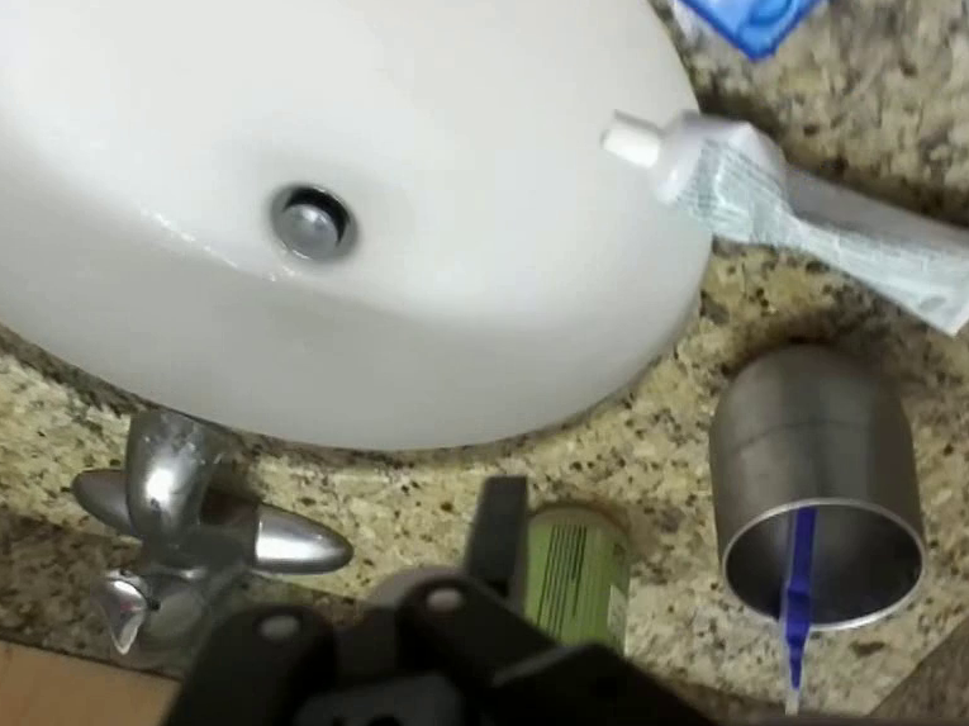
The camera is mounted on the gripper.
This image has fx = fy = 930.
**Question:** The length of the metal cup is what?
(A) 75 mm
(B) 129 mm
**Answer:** B

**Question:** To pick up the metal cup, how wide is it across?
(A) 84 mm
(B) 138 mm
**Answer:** A

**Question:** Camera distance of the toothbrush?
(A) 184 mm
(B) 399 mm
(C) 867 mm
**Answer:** B

